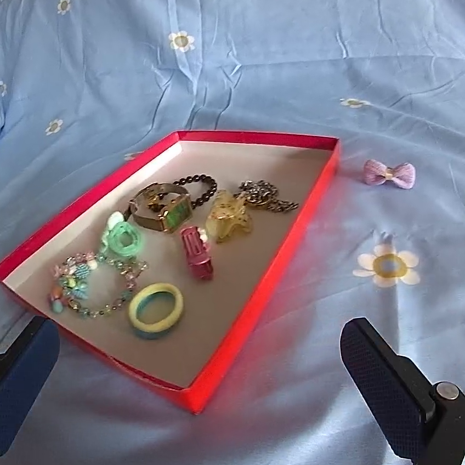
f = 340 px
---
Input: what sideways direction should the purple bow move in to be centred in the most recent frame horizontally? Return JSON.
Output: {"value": "left"}
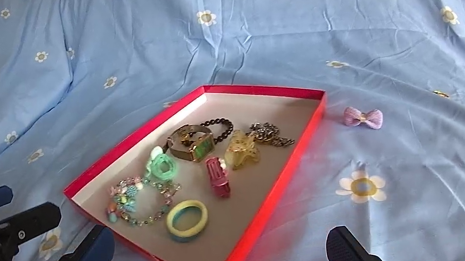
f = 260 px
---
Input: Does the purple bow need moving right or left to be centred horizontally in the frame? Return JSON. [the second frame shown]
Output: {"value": "left"}
